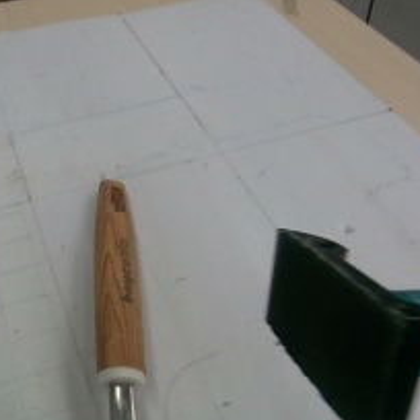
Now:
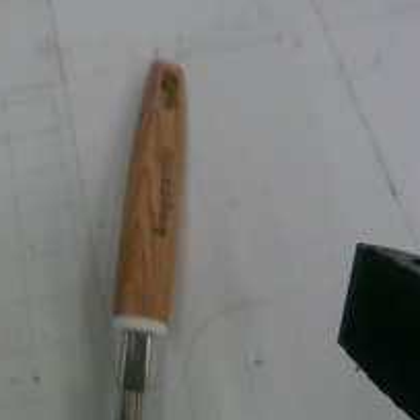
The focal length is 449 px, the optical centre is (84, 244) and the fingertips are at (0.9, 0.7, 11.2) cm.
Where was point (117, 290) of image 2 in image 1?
[99, 348]
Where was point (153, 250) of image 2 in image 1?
[124, 313]
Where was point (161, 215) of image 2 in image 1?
[126, 287]
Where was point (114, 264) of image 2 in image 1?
[92, 332]
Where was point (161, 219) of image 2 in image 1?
[127, 290]
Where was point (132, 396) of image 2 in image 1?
out of view
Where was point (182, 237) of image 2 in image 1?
[144, 307]
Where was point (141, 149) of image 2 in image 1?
[102, 241]
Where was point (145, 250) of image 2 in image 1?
[117, 314]
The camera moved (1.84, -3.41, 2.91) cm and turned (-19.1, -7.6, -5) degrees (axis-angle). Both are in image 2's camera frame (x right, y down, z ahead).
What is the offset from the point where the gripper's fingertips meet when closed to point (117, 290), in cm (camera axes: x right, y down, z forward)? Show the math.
In image 1: (99, 348)
Lens distortion: small
With the camera's turn undone = (99, 348) rotated by (19.1, 7.6, 5) degrees = (156, 200)
Parallax in y = 200 - 290 = -90 px
Pixels from centre = 200 - 244 = -44 px
Depth = (focal length * move down - pixels from centre * move ahead) / parallax = (449 * (-3.41) - (-44) * 2.91) / (-90) = (-1531.09 - (-128.04)) / (-90) = -1403.05 / (-90) = 15.6 cm
Right of the camera = (x - centre x) * depth / focal length = (117 - 84) * 15.6 / 449 = 1.1 cm
Down from the camera = (y - centre y) * depth / focal length = (290 - 244) * 15.6 / 449 = 1.6 cm
Offset = (right, down, depth) - fingertips = (1.1, 1.6, 15.6) - (0.9, 0.7, 11.2) = (0.2, 0.9, 4.4) cm
Between the fingers? no
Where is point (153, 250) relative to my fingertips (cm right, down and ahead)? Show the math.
In image 1: (124, 313)
Lens distortion: small
With the camera's turn undone = (124, 313) rotated by (19.1, 7.6, 5) degrees = (186, 168)
Parallax in y = 168 - 250 = -82 px
Pixels from centre = 168 - 244 = -76 px
Depth = (focal length * move down - pixels from centre * move ahead) / parallax = (449 * (-3.41) - (-76) * 2.91) / (-82) = (-1531.09 - (-221.16)) / (-82) = -1309.93 / (-82) = 16.0 cm
Right of the camera = (x - centre x) * depth / focal length = (153 - 84) * 16.0 / 449 = 2.5 cm
Down from the camera = (y - centre y) * depth / focal length = (250 - 244) * 16.0 / 449 = 0.2 cm
Offset = (right, down, depth) - fingertips = (2.5, 0.2, 16.0) - (0.9, 0.7, 11.2) = (1.6, -0.5, 4.8) cm
Between the fingers? no
